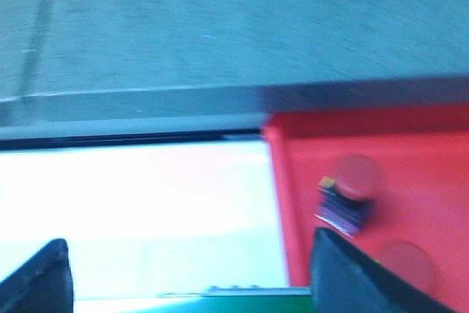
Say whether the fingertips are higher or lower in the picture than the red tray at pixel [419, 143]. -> Lower
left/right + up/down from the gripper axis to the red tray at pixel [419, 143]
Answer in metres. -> Right: 0.221 m / down: 0.072 m
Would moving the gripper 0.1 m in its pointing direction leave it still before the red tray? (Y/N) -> Y
